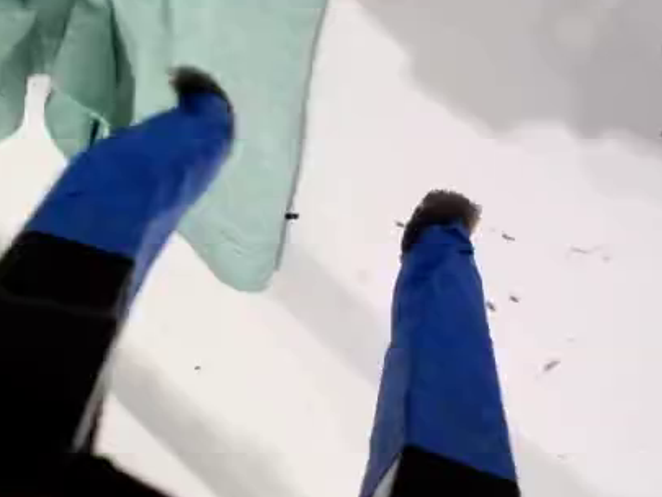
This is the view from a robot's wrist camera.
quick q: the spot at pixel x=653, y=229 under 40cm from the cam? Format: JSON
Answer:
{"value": true}
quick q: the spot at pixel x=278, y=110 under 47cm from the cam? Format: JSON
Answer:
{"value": true}
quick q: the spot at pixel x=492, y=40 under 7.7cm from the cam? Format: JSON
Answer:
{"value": false}
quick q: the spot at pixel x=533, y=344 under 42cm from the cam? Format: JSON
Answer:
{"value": true}
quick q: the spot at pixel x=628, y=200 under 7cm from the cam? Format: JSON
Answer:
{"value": false}
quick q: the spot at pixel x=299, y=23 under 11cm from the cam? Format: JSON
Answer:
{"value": false}
